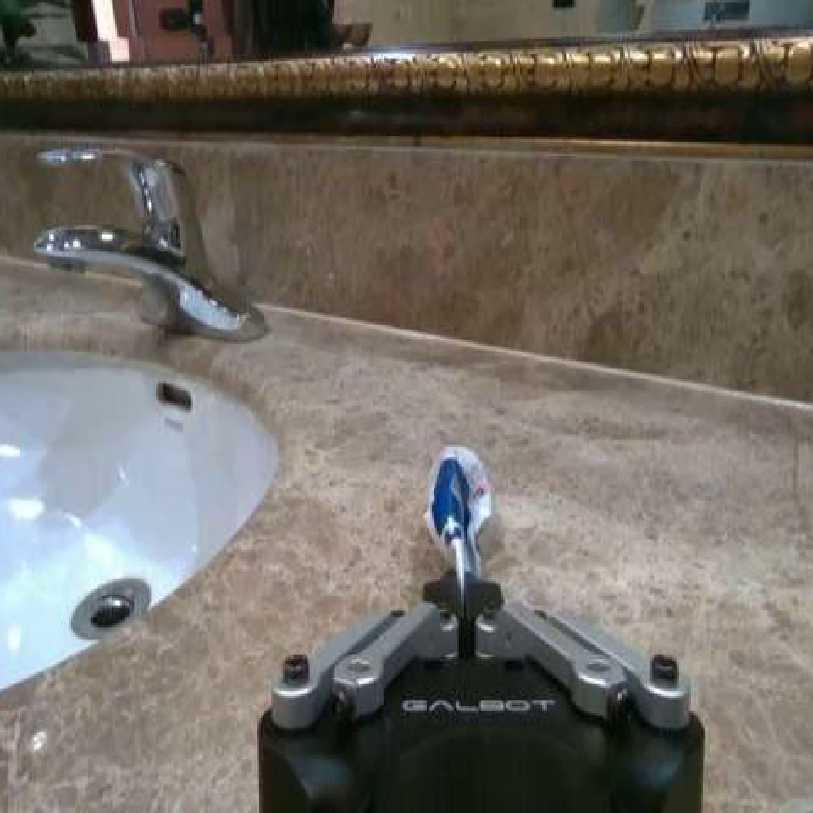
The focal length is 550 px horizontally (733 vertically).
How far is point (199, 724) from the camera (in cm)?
19.6
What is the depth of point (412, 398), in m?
0.404
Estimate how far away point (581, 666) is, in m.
0.131
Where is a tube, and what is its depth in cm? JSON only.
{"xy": [453, 490], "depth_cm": 24.1}
